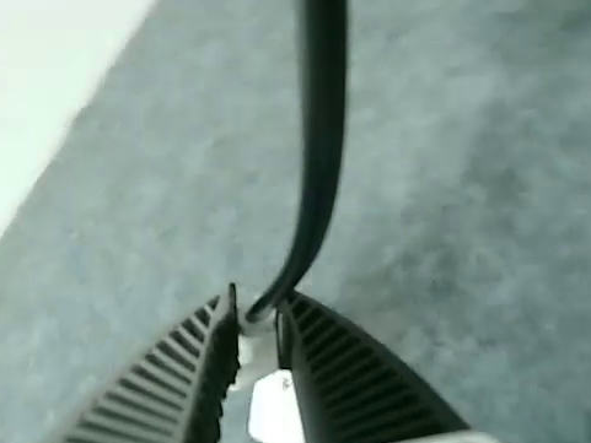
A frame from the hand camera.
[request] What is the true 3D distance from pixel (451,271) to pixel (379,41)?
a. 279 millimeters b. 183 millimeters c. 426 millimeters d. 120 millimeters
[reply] d
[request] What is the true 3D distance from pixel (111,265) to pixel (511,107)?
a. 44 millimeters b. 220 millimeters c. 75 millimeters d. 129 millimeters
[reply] b
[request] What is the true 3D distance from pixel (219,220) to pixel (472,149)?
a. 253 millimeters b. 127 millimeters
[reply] b
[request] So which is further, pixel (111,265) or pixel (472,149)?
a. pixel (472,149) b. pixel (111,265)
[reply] b
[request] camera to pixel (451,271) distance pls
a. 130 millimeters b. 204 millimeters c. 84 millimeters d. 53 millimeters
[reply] b
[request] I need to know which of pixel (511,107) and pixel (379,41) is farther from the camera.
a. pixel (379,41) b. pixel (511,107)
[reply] a
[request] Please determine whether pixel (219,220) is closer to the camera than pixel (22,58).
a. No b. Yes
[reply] b
